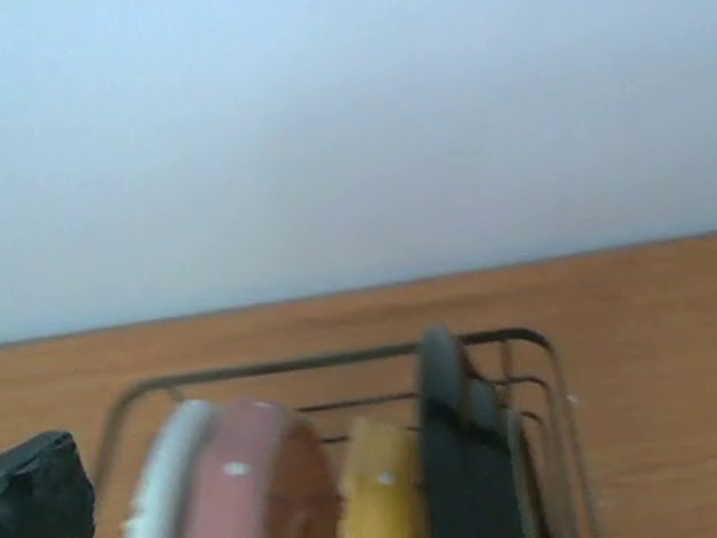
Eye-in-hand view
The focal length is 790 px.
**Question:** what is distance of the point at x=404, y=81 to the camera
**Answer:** From where the picture was taken, the point at x=404, y=81 is about 523 mm away.

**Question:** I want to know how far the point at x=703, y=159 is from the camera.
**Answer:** The z-distance from the camera to the point at x=703, y=159 is 569 mm.

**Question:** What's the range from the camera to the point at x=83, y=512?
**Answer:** The camera sees the point at x=83, y=512 at a depth of 103 mm.

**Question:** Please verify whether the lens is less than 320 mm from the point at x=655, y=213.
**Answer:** nope

